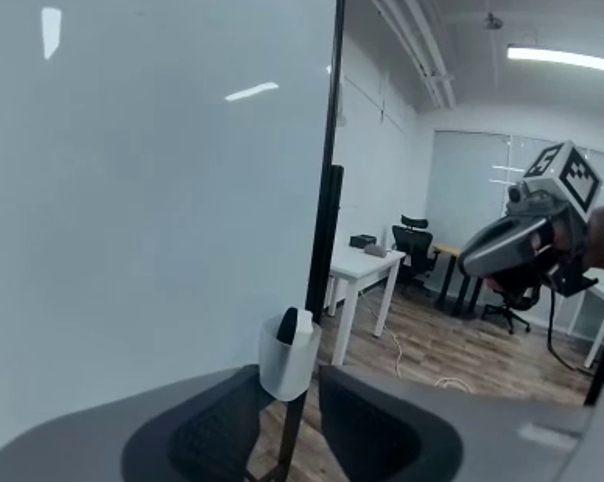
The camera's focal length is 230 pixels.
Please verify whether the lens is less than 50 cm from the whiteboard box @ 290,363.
Yep
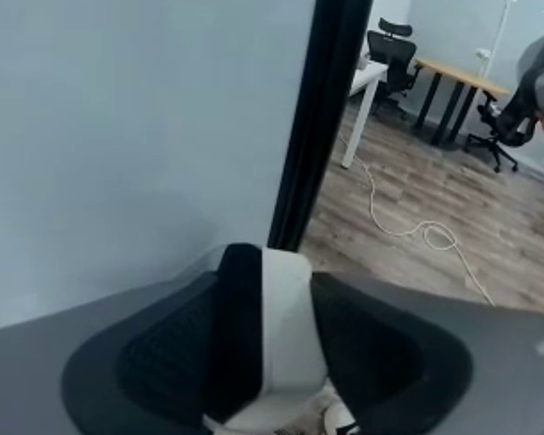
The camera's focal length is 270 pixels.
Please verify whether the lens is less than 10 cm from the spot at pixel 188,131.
Yep
